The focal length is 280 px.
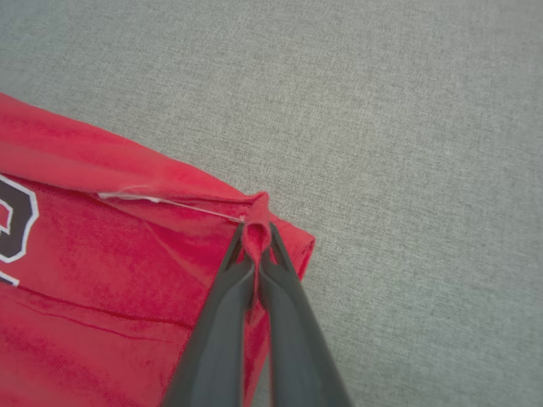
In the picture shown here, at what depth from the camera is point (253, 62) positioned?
18.1cm

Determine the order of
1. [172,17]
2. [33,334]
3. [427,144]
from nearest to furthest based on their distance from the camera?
[33,334] → [427,144] → [172,17]

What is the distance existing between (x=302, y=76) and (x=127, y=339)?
181 millimetres

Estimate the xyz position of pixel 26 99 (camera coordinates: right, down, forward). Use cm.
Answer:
(-16.4, -7.1, 16.8)

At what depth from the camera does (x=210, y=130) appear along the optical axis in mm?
164

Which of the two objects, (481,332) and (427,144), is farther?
(427,144)

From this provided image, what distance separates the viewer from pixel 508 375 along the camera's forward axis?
13.6cm

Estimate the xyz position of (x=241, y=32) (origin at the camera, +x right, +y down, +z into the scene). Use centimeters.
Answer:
(-2.1, -11.9, 19.0)

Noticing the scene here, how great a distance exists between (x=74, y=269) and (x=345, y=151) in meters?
0.164

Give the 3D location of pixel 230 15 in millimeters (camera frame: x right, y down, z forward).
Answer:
(-29, -135, 195)

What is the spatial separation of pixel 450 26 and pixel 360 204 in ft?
0.513

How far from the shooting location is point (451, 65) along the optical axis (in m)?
0.189

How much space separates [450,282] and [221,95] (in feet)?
0.536

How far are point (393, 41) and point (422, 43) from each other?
20 millimetres

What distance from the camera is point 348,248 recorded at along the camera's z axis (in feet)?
0.485

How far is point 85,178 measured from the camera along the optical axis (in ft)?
0.476

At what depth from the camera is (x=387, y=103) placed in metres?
0.175

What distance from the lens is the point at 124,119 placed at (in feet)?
0.540

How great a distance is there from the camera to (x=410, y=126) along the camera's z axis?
17.1 centimetres

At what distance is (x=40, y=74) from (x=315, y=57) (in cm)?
18.9

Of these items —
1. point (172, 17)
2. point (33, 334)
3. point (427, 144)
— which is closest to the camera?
point (33, 334)

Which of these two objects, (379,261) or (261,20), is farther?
(261,20)
